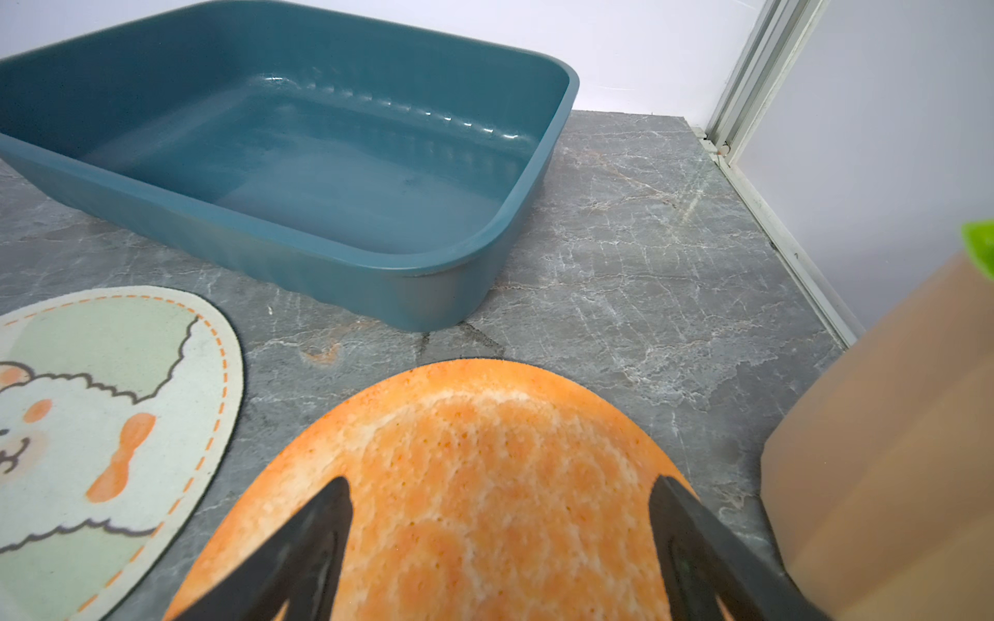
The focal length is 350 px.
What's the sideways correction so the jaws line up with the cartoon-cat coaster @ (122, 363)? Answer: Left: 19.9 centimetres
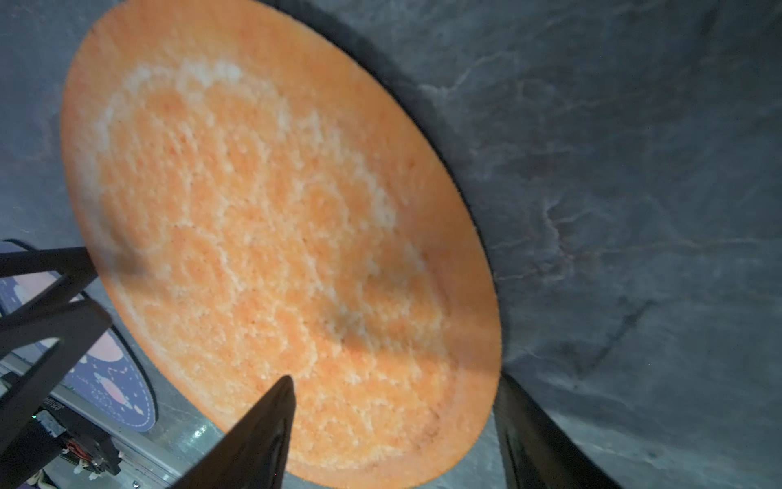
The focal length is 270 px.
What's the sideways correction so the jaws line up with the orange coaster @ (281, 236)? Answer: Left: 4.0 centimetres
